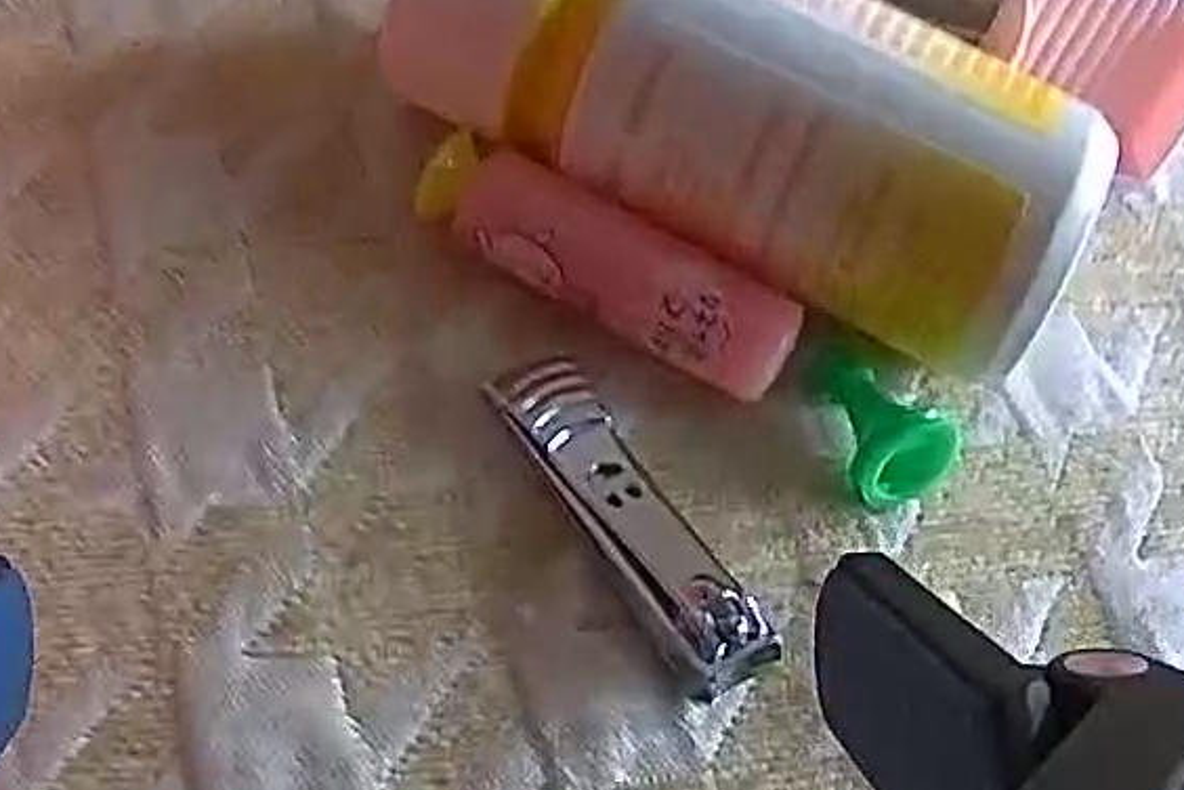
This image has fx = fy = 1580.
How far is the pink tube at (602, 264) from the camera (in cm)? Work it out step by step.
Actual size ≈ 6.1 cm
Edges: (421, 170), (788, 362)
Size in pixels = √((788 − 421)² + (362 − 170)²) = 414 px
Depth = focal length × actual size / size in pixels = 1580 × 6.1 / 414 = 23.3 cm
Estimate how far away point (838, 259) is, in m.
0.213
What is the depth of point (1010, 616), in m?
0.206
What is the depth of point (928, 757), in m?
0.114
